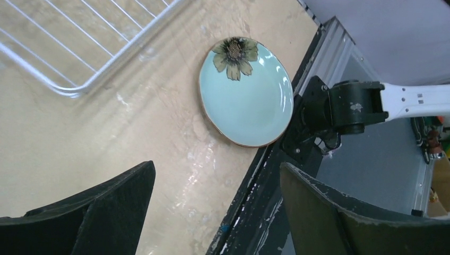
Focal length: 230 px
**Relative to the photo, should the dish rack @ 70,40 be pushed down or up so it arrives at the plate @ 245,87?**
down

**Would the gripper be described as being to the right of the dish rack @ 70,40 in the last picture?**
yes

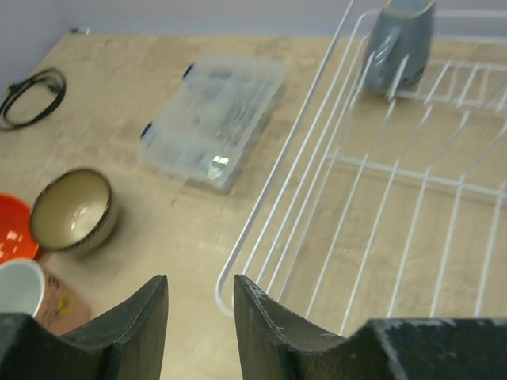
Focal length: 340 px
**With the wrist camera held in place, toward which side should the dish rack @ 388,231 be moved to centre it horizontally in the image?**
left

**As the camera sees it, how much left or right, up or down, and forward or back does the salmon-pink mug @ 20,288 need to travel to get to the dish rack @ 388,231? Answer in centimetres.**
right 37.6 cm / up 5.8 cm / forward 0.1 cm

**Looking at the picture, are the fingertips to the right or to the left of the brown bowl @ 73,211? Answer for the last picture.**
right

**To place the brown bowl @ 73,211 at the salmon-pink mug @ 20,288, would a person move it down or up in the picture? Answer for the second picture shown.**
down

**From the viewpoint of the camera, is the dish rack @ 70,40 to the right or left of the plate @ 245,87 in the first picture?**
left

